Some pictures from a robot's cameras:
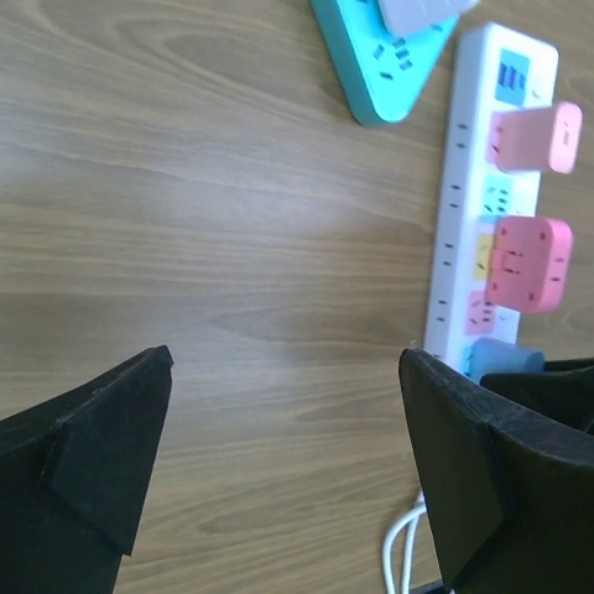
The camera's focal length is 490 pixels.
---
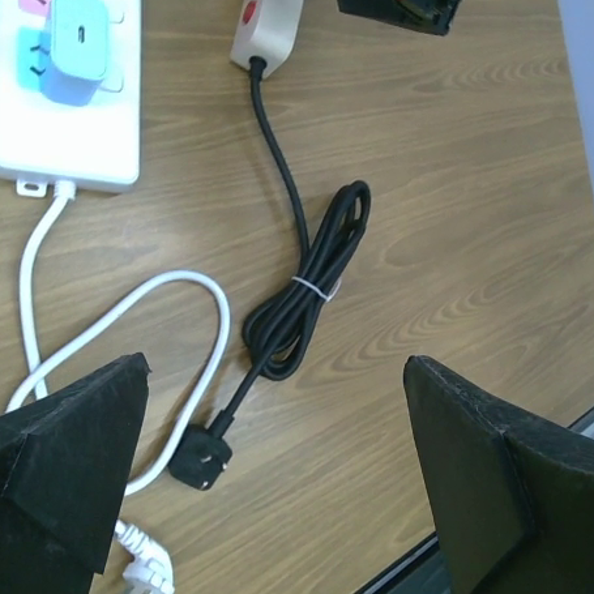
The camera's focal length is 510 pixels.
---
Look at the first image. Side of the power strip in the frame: right.
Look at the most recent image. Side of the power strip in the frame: left.
